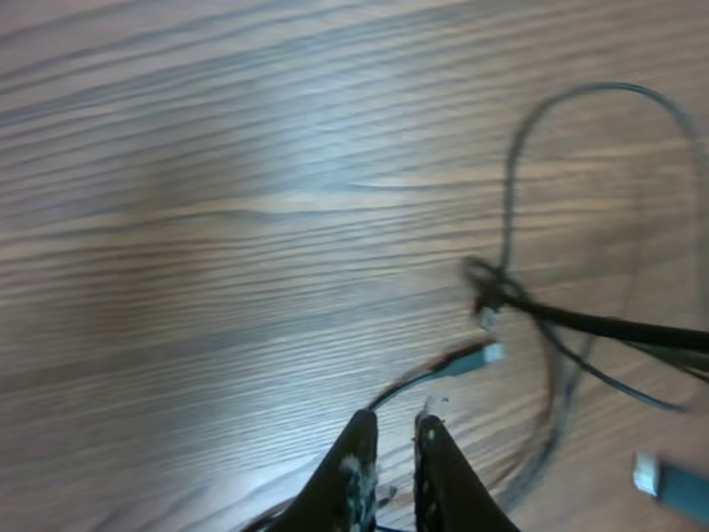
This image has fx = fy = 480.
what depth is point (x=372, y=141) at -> 278 mm from the camera.
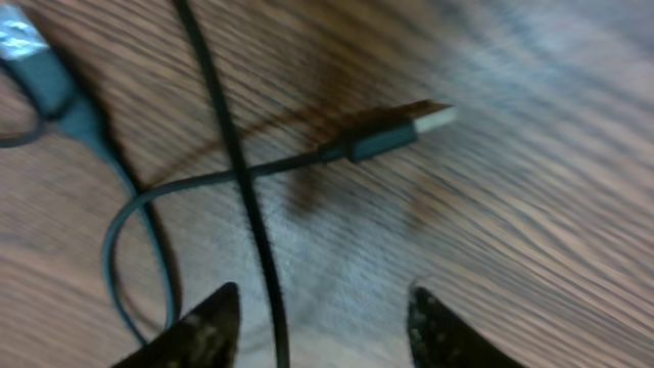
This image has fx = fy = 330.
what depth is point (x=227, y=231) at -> 124 mm from the camera.
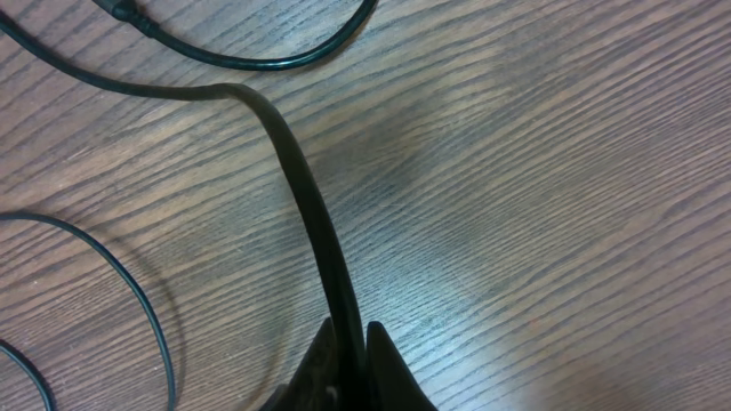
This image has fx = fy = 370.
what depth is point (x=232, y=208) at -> 186 mm from the camera.
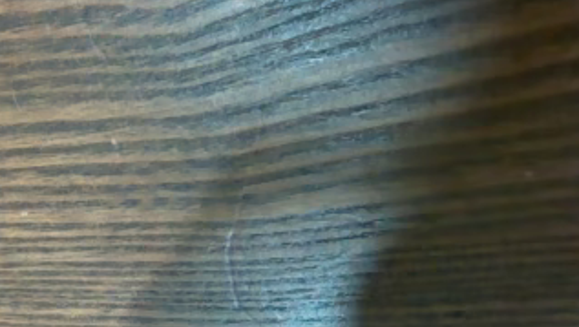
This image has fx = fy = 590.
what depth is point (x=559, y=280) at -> 97 mm from the camera.
